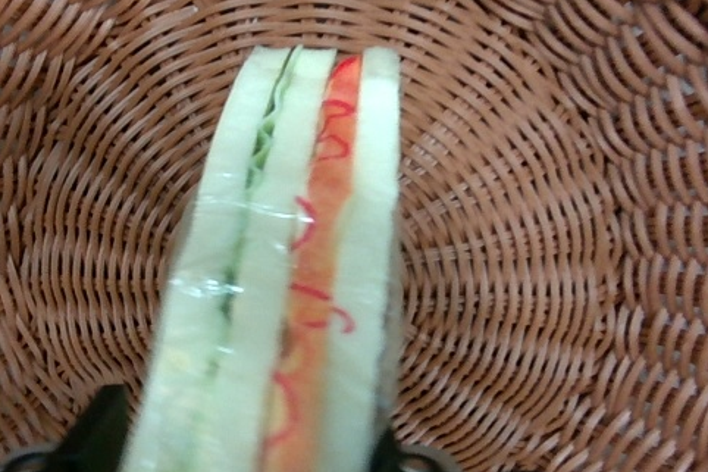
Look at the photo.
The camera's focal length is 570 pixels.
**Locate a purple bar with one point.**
Purple bar not found.

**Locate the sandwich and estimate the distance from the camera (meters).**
(281, 309), 0.13 m

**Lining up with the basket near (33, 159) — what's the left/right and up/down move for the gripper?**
Left 0.08 m; up 0.07 m.

